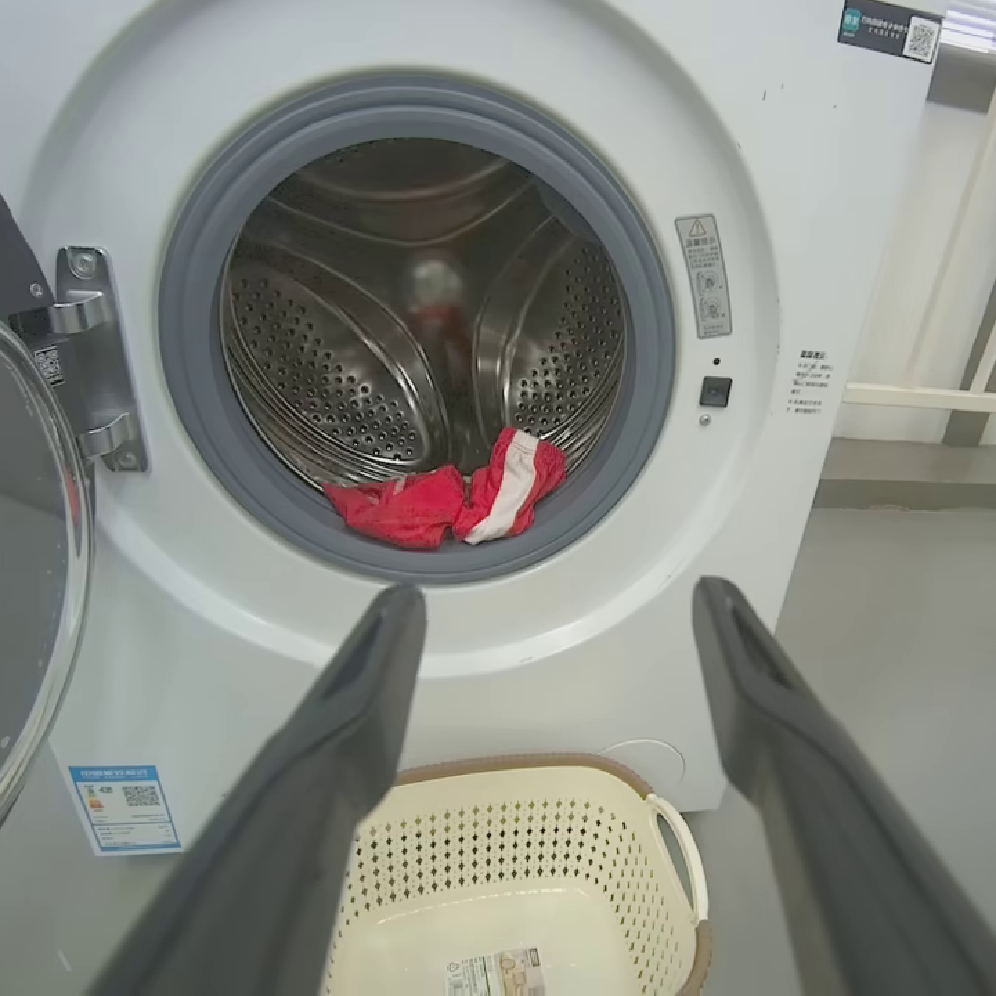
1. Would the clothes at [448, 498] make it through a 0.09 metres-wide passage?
Yes.
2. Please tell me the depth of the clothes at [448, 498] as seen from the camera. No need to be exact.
0.55 metres.
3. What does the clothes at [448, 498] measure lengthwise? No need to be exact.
0.09 metres.
